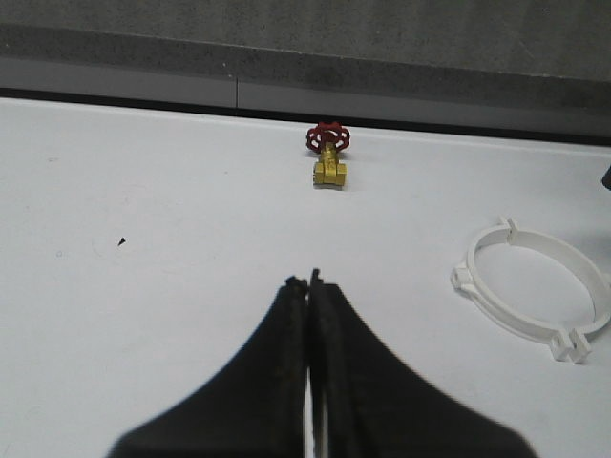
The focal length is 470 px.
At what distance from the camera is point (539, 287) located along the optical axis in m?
0.449

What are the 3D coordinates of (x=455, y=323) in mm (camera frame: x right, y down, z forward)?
(129, 100, 407)

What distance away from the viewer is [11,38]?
1.759 feet

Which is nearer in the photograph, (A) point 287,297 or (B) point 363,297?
(A) point 287,297

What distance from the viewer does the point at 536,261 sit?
18.74 inches

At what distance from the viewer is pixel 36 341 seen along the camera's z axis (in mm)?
353

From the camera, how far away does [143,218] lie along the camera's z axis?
459 mm

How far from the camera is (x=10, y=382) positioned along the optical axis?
32.8 centimetres

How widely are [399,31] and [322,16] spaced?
92 mm

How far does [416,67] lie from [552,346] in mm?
344

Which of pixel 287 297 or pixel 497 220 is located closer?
pixel 287 297

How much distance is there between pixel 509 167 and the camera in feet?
1.948

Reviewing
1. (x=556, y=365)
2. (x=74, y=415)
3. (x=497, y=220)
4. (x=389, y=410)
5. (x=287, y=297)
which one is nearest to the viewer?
(x=389, y=410)

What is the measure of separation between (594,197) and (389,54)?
29.9 centimetres

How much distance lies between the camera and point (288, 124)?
0.612m

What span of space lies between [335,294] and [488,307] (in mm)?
341

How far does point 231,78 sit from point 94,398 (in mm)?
388

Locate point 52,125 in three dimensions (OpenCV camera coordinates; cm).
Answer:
(-29.8, -9.7, 55.4)

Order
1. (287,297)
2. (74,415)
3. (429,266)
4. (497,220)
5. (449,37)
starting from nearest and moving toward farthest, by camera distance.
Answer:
(287,297)
(74,415)
(429,266)
(497,220)
(449,37)

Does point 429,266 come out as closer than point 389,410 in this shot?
No

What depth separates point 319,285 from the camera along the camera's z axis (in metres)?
0.124

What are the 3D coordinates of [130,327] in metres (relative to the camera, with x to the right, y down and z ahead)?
(-0.138, 0.094, 0.369)

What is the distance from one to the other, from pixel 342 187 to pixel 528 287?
21.3 centimetres
